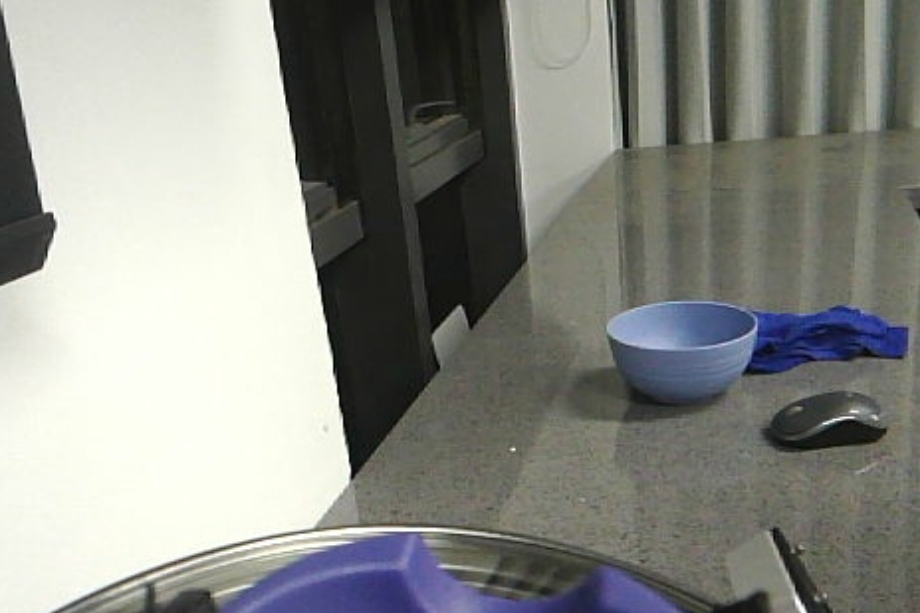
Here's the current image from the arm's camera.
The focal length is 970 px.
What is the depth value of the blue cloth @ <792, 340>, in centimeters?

~102.0 cm

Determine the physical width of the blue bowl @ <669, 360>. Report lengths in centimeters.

~12.8 cm

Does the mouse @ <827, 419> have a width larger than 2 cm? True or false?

true

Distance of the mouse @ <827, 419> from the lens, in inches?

~32.5 in

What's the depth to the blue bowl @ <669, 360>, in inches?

~35.6 in

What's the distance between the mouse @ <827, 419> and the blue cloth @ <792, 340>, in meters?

~0.211 m

